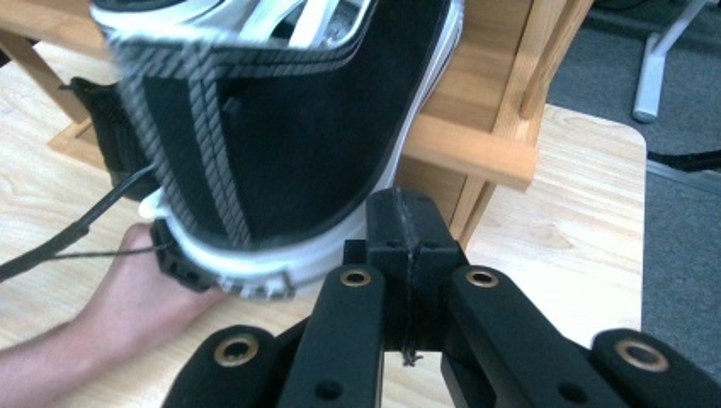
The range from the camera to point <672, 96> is 52.4 in.
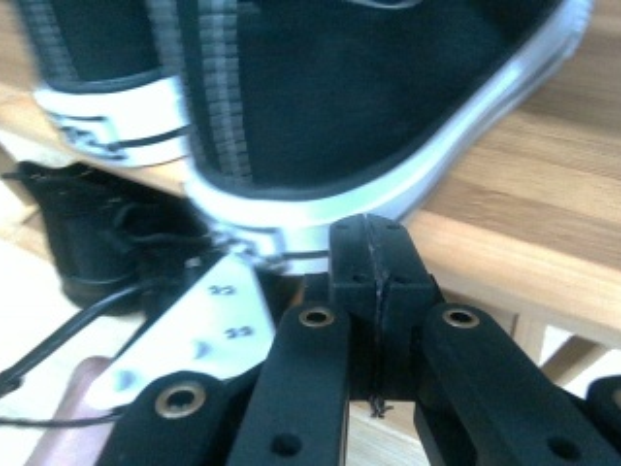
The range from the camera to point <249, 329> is 6.9 in.
